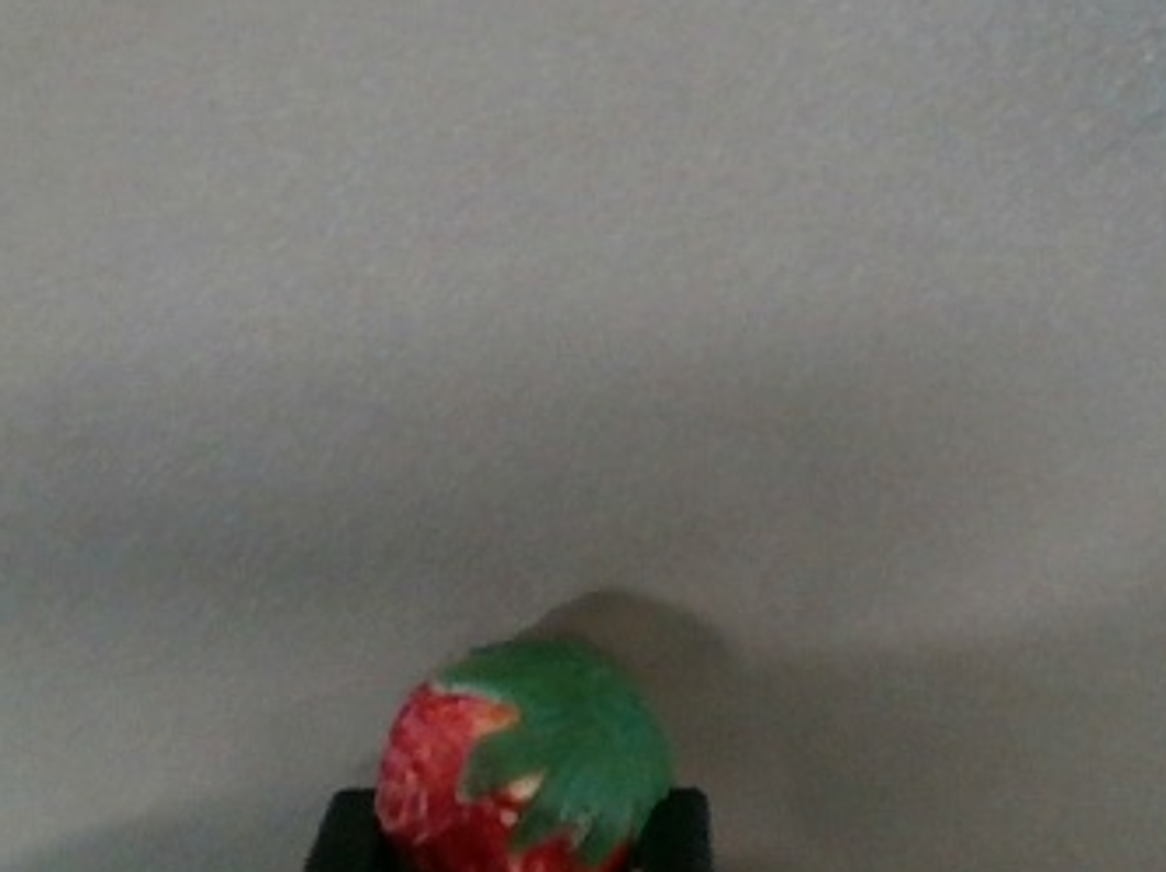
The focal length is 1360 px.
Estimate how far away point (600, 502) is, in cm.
16.2
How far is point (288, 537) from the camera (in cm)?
17.0
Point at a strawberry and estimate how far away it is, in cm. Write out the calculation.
Position in the image: (523, 761)
Opposite edges: (403, 868), (651, 715)
Size in pixels = √((651 − 403)² + (868 − 715)²) = 291 px
Actual size ≈ 3.1 cm
Distance = focal length × actual size ÷ size in pixels = 1360 × 3.1 ÷ 291 = 14.5 cm
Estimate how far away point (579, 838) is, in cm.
14.1
